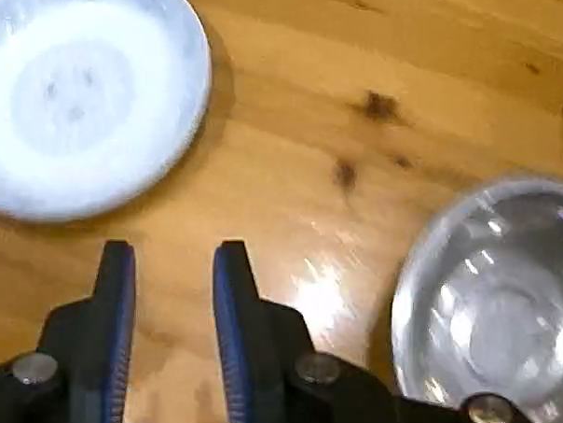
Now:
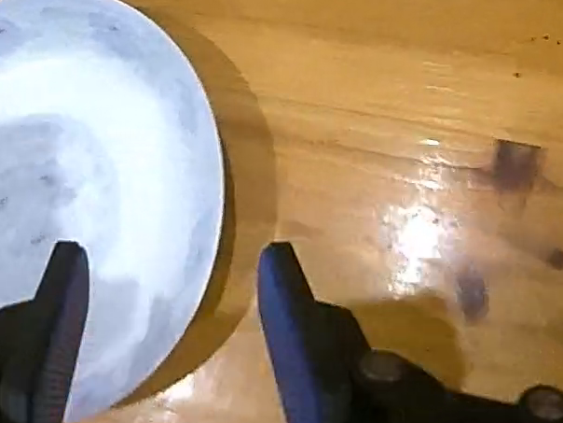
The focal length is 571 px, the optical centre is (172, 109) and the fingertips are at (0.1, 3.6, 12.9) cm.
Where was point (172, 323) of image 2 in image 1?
[157, 169]
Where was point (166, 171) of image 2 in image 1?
[168, 82]
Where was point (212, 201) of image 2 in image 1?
[196, 102]
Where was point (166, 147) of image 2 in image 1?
[170, 68]
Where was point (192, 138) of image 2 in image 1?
[189, 64]
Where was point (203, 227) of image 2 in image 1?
[187, 116]
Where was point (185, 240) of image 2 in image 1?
[174, 121]
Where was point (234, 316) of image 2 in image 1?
[197, 171]
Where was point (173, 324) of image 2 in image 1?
[158, 169]
